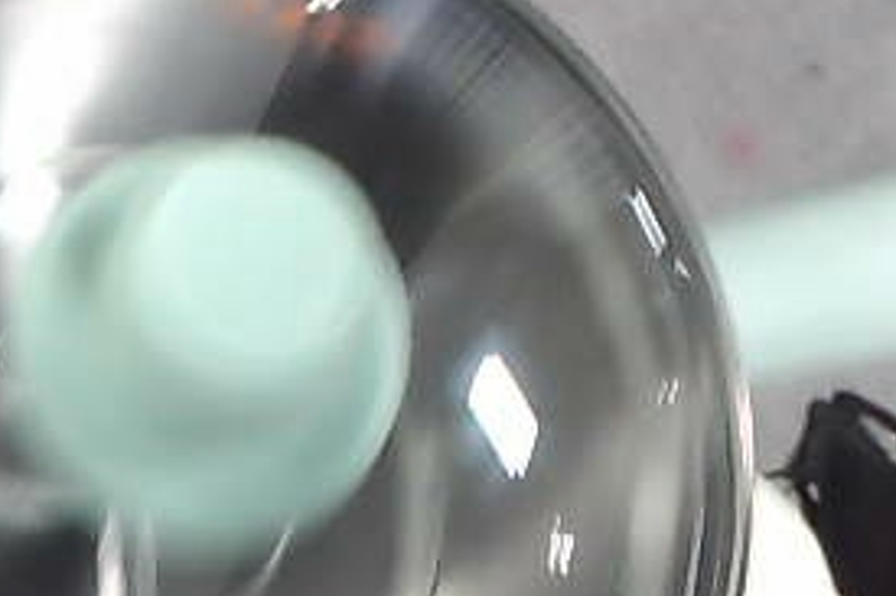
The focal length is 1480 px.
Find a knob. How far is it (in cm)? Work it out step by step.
Pixel: (210, 337)
Edge pixels: (75, 481), (363, 193)
Size in pixels = √((363 − 75)² + (481 − 193)²) = 407 px
True size ≈ 4.7 cm
Depth = focal length × true size / size in pixels = 1480 × 4.7 / 407 = 17.1 cm
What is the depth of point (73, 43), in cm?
23.2
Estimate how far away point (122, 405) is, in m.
0.168
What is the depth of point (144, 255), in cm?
16.0
